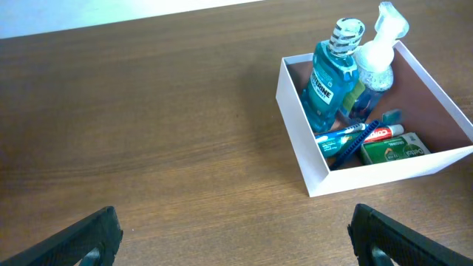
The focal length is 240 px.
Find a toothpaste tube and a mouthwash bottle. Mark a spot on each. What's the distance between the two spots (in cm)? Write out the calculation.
Toothpaste tube: at (332, 145), depth ≈ 36.8 cm
Mouthwash bottle: at (334, 76), depth ≈ 29.7 cm
Offset across the image ≈ 9.3 cm
Depth offset = 36.8 - 29.7 = 7.1 cm
Distance = √(offset across the image² + depth offset²) = √(9.3² + 7.1²) = 11.7 cm
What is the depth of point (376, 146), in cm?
34.7
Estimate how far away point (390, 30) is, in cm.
28.1
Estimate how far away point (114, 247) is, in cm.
9.2
